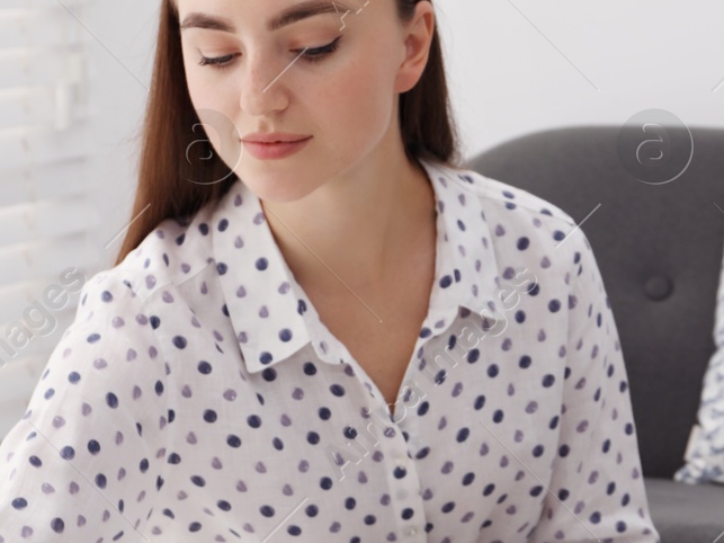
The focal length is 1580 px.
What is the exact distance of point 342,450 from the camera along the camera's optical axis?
1237mm

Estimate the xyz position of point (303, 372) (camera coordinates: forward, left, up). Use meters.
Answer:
(1.22, 0.05, -0.08)

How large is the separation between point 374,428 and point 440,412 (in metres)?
0.06

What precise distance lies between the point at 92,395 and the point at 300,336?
0.55ft

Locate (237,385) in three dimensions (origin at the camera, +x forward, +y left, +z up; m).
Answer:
(1.20, 0.10, -0.09)

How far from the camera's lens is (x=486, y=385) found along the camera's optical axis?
1.28 m

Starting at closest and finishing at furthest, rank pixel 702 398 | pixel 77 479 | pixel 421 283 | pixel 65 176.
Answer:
pixel 77 479, pixel 421 283, pixel 702 398, pixel 65 176

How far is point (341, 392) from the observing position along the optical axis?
1234mm

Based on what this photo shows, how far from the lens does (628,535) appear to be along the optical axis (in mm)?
1324

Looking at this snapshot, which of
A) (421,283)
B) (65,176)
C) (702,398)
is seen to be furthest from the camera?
(65,176)

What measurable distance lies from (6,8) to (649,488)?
1.26 metres

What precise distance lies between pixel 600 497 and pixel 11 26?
1544 mm

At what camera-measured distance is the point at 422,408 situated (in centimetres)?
126

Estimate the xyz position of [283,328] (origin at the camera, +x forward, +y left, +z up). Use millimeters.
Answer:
(1203, 60, -44)

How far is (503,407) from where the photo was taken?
1282mm

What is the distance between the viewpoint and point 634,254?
2296 millimetres

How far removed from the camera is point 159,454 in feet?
3.89

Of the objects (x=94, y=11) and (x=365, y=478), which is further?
(x=94, y=11)

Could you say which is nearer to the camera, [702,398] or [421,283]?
[421,283]

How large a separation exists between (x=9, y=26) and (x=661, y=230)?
107 cm

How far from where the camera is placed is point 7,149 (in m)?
2.51

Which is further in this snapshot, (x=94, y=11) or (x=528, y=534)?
(x=94, y=11)

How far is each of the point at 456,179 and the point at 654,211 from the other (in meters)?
1.00
